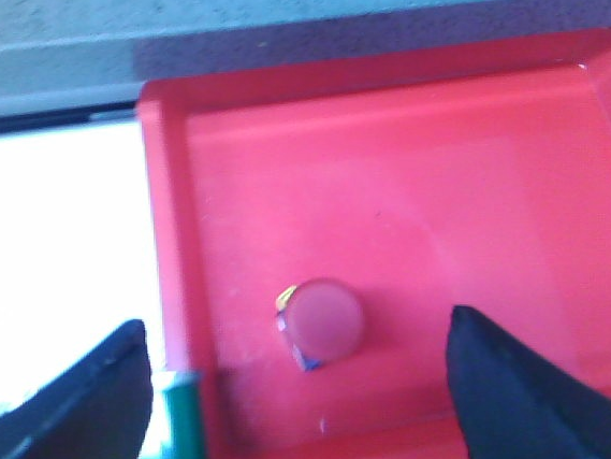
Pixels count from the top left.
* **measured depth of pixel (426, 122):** 362 millimetres
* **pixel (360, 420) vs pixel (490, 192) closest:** Pixel (360, 420)
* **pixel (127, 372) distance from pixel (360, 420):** 228 millimetres
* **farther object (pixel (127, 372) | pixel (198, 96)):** Pixel (198, 96)
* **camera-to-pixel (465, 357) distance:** 107 millimetres
